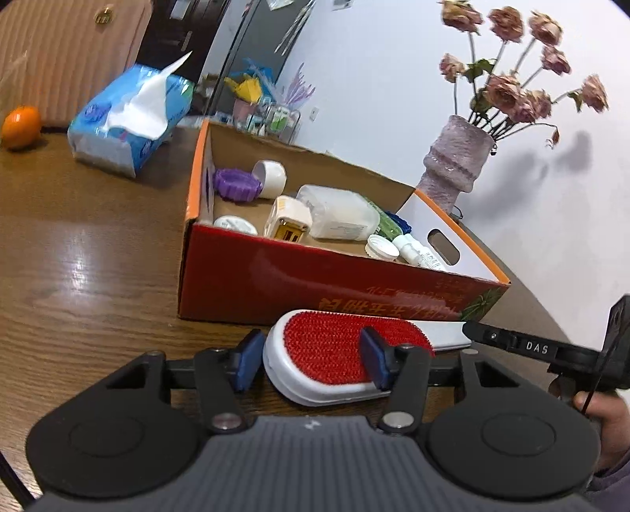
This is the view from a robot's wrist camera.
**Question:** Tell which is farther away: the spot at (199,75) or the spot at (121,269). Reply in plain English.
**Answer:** Between the spot at (199,75) and the spot at (121,269), the one lying at greater depth is the spot at (199,75).

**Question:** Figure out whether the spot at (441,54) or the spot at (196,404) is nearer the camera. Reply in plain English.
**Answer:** Checking the spot at (196,404) against the spot at (441,54), the one with less depth is the spot at (196,404).

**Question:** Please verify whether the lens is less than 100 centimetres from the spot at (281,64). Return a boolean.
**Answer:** false

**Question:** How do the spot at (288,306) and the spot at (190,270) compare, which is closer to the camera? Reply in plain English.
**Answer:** Between the spot at (288,306) and the spot at (190,270), the one closer to the camera is the spot at (190,270).

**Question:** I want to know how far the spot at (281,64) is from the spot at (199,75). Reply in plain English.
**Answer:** Taking depth into account, the spot at (281,64) and the spot at (199,75) are 197.2 centimetres apart.

